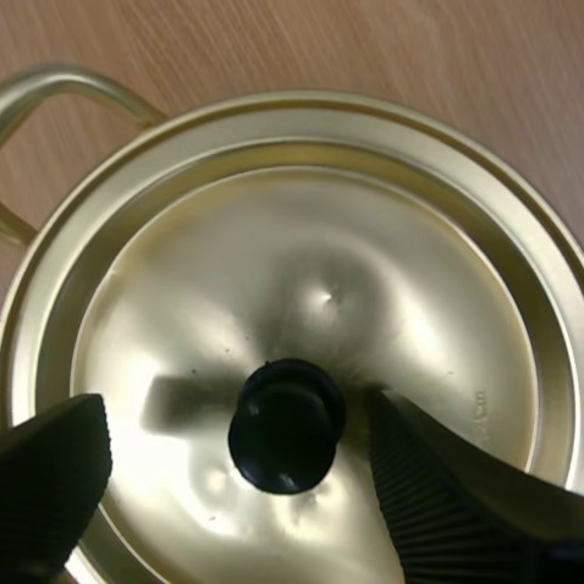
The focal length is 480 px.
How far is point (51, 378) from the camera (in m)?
0.141
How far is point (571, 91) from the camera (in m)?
0.184
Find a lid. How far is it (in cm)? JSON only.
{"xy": [332, 230], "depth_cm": 13.3}
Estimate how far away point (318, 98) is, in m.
0.125
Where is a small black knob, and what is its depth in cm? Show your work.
Location: (288, 418)
Endpoints: (237, 410), (336, 443)
Apparent span = sqrt((336 - 237)**2 + (443 - 410)**2) = 104 px
Actual span ~ 2.5 cm
Distance = focal length * actual span / apparent span = 480 * 2.5 / 104 = 11.5 cm
